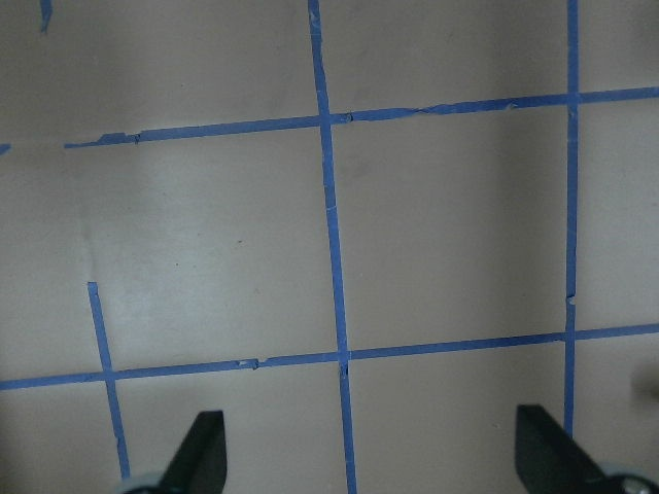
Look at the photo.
Measured from the camera, the spot at pixel (x=140, y=121) is 457 mm away.
Taking depth into account, the spot at pixel (x=474, y=174) and the spot at pixel (x=462, y=211) are 38 mm apart.
The camera's distance to the spot at pixel (x=462, y=211) comes out to 478 mm.
